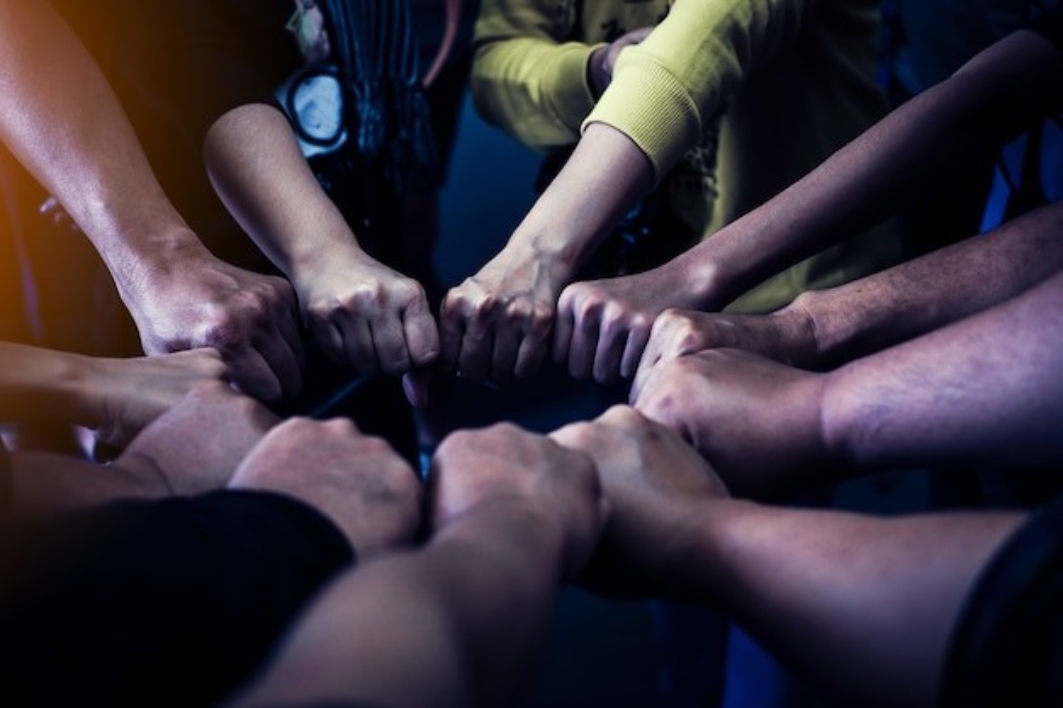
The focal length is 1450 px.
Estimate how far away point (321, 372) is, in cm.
146.2
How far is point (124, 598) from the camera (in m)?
0.753
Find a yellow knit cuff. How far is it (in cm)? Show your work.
Pixel: (649, 112)
Edges: (615, 75), (685, 151)
Apparent size = √((685 - 615)² + (151 - 75)²) = 103 px
Actual size ≈ 8.5 cm
Depth = focal length × actual size / apparent size = 1450 × 8.5 / 103 = 119.7 cm
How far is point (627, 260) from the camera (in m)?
1.344
